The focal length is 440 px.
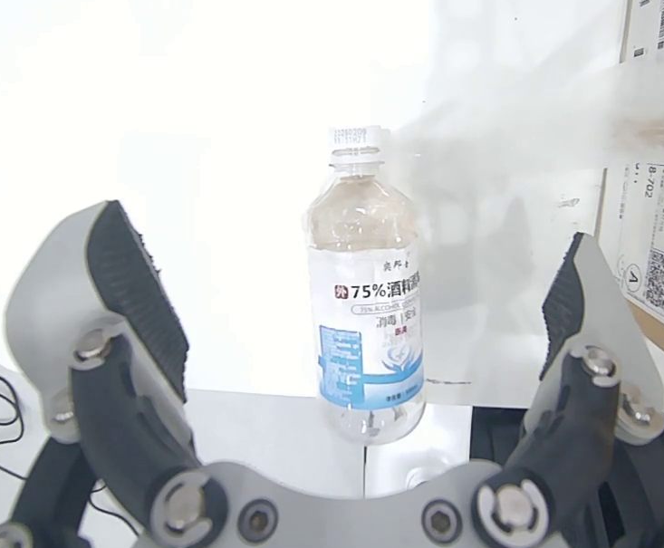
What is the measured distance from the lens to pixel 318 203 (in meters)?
0.230

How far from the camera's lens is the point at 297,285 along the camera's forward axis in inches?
11.87

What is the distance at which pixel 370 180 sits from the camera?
224mm

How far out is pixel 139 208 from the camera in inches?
11.55

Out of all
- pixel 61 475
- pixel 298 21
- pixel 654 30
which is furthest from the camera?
pixel 298 21

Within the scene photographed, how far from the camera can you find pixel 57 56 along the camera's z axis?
0.862 feet

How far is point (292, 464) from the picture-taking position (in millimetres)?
1087

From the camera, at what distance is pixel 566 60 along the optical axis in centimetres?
23.7

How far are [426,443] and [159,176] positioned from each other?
53.6 cm

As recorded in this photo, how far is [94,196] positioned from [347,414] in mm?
219

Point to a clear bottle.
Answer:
(368, 315)

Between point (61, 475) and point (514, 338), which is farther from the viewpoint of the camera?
point (514, 338)

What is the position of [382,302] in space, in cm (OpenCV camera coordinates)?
(2.5, 1.4, 21.9)

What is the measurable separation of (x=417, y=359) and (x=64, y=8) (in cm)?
30.1

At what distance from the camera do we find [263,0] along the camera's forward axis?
242 millimetres

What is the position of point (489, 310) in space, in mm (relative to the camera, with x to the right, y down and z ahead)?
(107, 25, 294)

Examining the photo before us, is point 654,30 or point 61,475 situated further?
point 654,30

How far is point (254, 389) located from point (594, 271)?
269 millimetres
